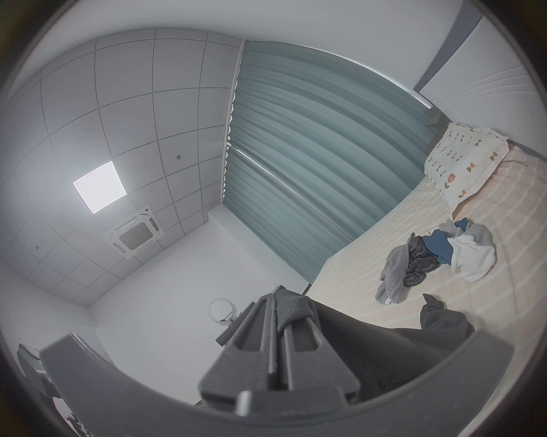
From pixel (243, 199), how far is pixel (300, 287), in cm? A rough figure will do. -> approx. 224 centimetres
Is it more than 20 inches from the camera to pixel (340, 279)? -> yes
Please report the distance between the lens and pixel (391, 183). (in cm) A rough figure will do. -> approx. 123 centimetres
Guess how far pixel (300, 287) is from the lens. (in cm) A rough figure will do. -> approx. 298 centimetres
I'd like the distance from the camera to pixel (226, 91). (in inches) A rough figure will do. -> approx. 66 inches
